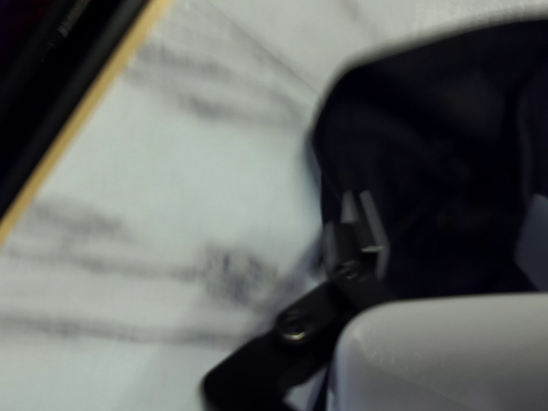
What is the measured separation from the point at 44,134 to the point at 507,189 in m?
0.24

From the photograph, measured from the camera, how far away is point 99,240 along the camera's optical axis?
20.8cm

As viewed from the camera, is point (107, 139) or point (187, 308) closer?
point (107, 139)

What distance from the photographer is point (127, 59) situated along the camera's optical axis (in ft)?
0.61

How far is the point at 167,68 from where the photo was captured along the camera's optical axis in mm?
189

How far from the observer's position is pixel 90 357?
0.23 m

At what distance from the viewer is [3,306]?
0.21m

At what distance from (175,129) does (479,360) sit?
0.551 ft

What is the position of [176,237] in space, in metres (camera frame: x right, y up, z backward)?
(-0.052, -0.017, -0.216)

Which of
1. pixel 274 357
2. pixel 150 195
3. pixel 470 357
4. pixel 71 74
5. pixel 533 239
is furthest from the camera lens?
pixel 150 195

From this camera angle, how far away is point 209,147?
204mm

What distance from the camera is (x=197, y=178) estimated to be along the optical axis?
0.682 feet

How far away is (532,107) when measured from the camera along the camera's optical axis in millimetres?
205

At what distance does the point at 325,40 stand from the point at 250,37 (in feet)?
0.12

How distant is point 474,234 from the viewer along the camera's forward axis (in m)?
0.22

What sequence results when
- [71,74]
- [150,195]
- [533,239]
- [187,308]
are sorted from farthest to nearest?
[187,308] > [150,195] > [71,74] > [533,239]

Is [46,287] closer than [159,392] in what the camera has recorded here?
Yes

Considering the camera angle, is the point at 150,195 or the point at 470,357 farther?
the point at 150,195

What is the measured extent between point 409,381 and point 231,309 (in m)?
0.18

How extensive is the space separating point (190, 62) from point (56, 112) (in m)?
0.07

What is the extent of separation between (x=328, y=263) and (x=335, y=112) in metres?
0.11

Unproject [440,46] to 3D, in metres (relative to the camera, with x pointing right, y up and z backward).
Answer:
(0.084, 0.080, -0.200)

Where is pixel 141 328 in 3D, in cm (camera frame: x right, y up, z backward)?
(-7.5, -7.0, -22.8)
